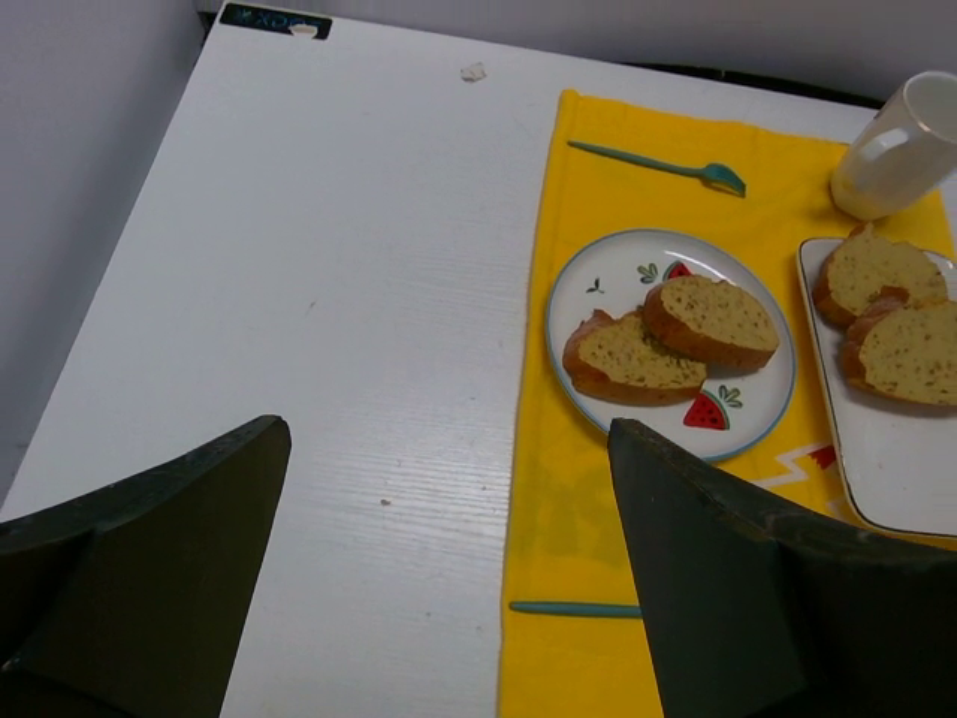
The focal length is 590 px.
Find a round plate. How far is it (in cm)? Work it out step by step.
Position in the image: (613, 272)
Edges: (547, 305), (795, 375)
Apparent span = √((795 − 547)² + (375 − 305)²) = 258 px
Physical span ≈ 20.5 cm
Distance = focal length × physical span ÷ apparent span = 590 × 20.5 ÷ 258 = 46.9 cm
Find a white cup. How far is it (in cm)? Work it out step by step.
Position in the image: (905, 153)
Edges: (872, 120), (944, 179)
Apparent span = √((944 − 872)² + (179 − 120)²) = 93 px
Physical span ≈ 7.6 cm
Distance = focal length × physical span ÷ apparent span = 590 × 7.6 ÷ 93 = 48.2 cm
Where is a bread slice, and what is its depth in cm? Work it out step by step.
Position in the image: (613, 359)
Edges: (562, 356), (678, 356)
Apparent span = 678 − 562 = 116 px
Physical span ≈ 8.8 cm
Distance = focal length × physical span ÷ apparent span = 590 × 8.8 ÷ 116 = 44.8 cm
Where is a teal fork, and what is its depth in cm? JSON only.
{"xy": [715, 172], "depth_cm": 55.8}
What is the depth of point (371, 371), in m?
0.450
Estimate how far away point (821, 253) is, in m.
0.503
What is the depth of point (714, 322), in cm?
43.7
